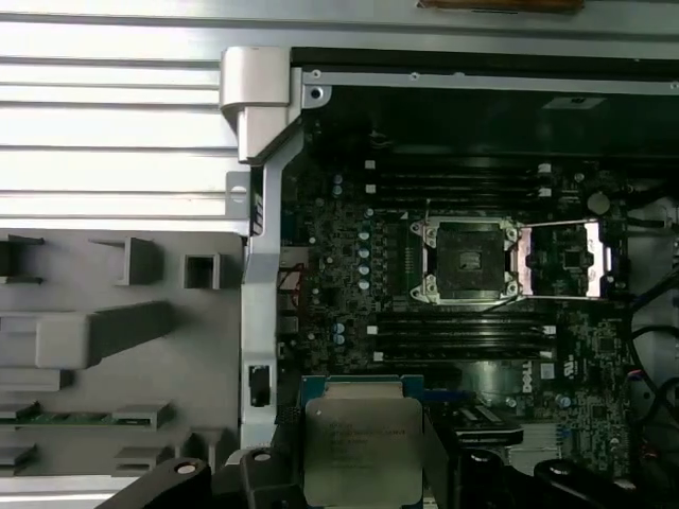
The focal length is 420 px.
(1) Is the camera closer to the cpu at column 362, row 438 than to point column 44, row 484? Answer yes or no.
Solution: Yes.
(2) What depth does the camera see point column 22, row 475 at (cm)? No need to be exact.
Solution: 35 cm.
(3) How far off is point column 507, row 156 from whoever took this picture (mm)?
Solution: 361 mm.
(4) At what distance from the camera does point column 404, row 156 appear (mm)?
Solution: 361 mm.
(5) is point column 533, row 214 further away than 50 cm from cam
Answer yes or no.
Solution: No.
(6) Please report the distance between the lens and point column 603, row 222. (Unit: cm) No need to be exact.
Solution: 37 cm.
